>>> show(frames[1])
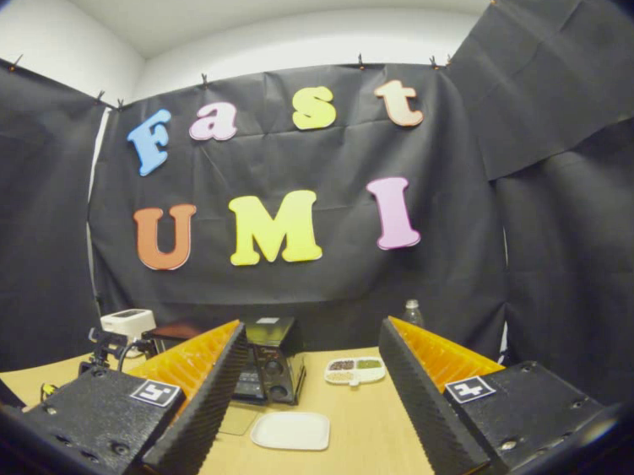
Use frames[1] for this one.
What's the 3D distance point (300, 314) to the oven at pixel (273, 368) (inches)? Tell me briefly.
approx 19.3 inches
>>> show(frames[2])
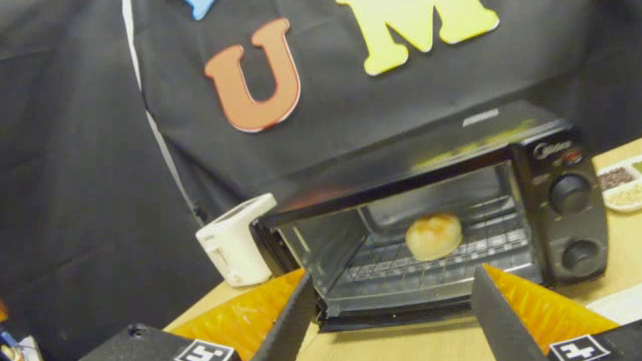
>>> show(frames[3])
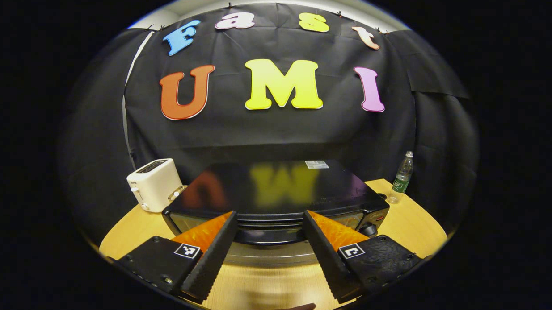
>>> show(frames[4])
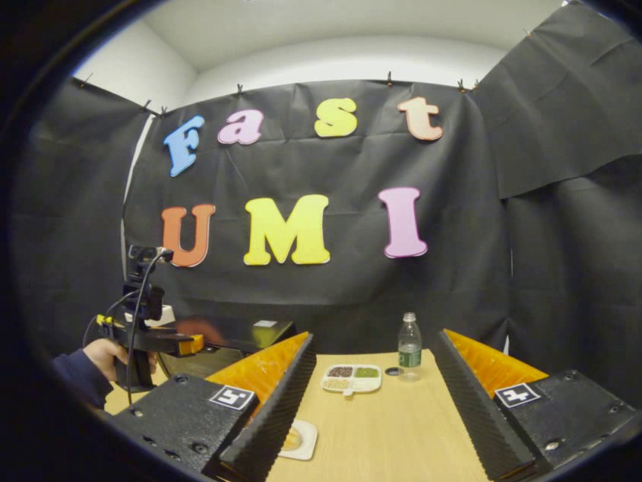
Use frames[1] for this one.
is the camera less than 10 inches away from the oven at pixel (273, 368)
No
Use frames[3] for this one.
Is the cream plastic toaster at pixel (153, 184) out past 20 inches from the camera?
No
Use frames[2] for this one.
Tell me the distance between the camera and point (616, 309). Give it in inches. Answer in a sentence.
The depth is 6.7 inches.
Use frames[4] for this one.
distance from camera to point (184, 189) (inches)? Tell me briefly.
39.4 inches from the camera.
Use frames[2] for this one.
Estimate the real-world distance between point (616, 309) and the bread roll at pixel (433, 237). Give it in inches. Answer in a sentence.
It comes to 9.5 inches.
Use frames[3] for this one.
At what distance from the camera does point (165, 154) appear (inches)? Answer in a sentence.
It's roughly 22.0 inches from the lens.
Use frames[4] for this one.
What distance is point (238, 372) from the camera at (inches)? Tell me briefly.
Maybe 3.8 inches.
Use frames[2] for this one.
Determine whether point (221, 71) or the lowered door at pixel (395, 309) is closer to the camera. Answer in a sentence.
The lowered door at pixel (395, 309) is nearer the lens.
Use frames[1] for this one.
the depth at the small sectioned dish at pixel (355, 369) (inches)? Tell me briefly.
24.8 inches or so.
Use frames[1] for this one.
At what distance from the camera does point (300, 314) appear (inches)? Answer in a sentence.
It's 37.6 inches away.
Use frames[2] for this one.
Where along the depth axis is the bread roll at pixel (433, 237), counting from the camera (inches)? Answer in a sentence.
Its depth is about 14.6 inches.
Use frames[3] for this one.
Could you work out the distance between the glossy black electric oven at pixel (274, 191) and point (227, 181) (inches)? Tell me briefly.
roughly 3.3 inches
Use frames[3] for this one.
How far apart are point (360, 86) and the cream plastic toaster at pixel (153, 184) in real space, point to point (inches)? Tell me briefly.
Looks like 38.7 inches.
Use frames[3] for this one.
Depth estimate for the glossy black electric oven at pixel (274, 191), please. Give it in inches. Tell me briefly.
Roughly 7.8 inches from the viewpoint.
